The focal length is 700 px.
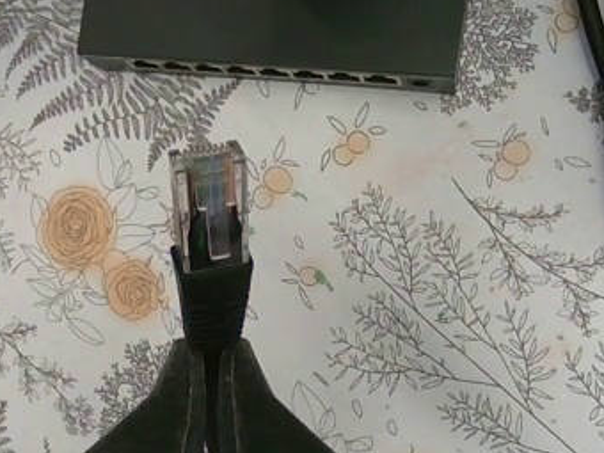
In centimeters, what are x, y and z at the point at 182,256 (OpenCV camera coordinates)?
(-2.1, 0.5, 11.9)

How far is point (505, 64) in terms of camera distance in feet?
0.934

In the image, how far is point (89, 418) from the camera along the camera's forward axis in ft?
1.014

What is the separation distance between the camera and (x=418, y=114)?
29.0cm

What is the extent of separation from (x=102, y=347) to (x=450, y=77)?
0.187 m

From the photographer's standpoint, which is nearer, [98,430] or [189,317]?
[189,317]

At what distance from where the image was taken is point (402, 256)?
11.28 inches

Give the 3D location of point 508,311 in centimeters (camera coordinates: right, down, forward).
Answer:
(7.8, 3.3, 27.6)

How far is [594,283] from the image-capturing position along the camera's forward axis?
27.1 cm

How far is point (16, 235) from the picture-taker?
1.066ft

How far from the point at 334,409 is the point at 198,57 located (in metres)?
0.154

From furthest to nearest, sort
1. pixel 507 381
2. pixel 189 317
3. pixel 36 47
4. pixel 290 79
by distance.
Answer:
pixel 36 47
pixel 290 79
pixel 507 381
pixel 189 317

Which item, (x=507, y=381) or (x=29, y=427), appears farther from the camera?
(x=29, y=427)

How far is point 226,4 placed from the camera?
284 mm

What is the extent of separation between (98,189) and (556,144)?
195 mm

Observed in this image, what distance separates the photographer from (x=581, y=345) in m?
0.270

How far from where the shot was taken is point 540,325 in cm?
27.4

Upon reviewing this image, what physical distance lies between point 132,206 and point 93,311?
5.2 cm

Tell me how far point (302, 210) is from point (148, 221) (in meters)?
0.071

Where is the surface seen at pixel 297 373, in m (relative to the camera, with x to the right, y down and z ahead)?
(-0.002, 0.062, 0.291)

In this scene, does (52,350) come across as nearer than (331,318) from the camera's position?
No

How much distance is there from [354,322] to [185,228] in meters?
0.181

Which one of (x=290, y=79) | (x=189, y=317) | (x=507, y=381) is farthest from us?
(x=290, y=79)
